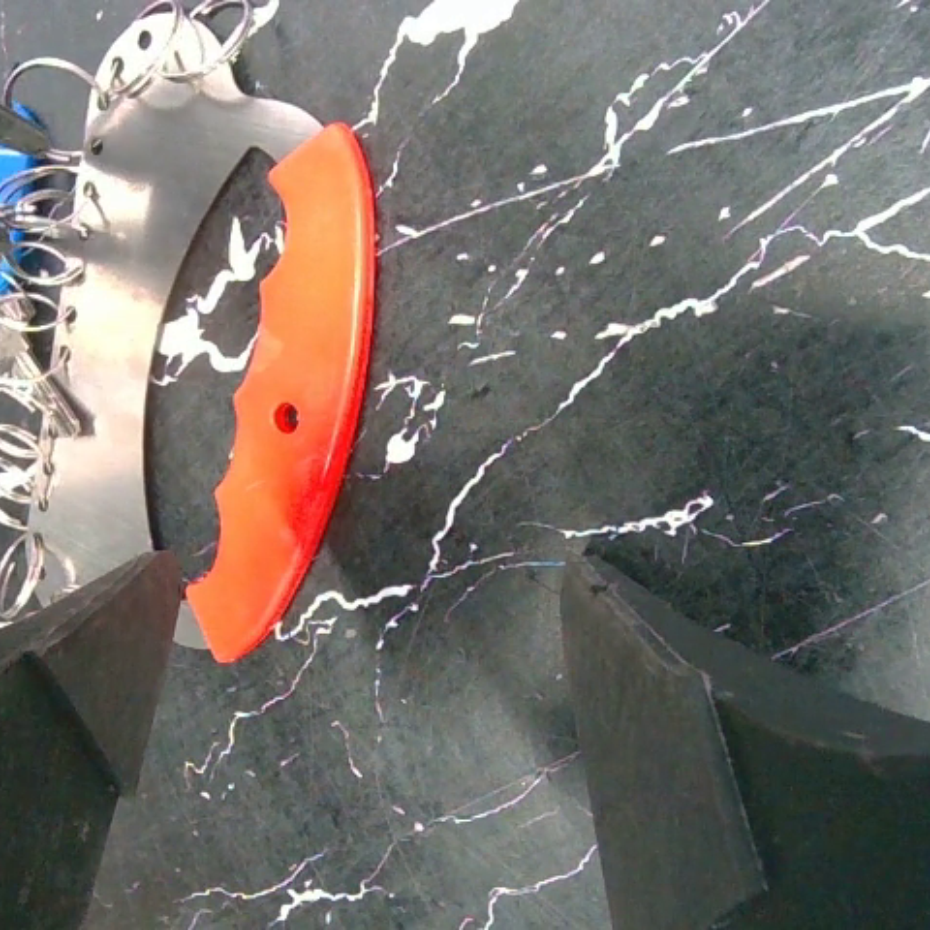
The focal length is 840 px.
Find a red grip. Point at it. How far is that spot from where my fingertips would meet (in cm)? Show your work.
Where the fingertips would meet: at (361, 573), depth ≈ 14.9 cm
Red grip: at (299, 396), depth ≈ 17.7 cm
Forward = object depth − fingertip depth = 17.7 − 14.9 = 2.8 cm
Right of the fingertips ≈ -1.5 cm
Down from the fingertips ≈ -3.4 cm
Straight-line distance = √(forward² + right² + down²) = √(2.8² + (-1.5)² + (-3.4)²) = 4.7 cm
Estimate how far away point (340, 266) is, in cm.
16.8
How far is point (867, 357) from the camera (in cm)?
13.0
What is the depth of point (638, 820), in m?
0.10
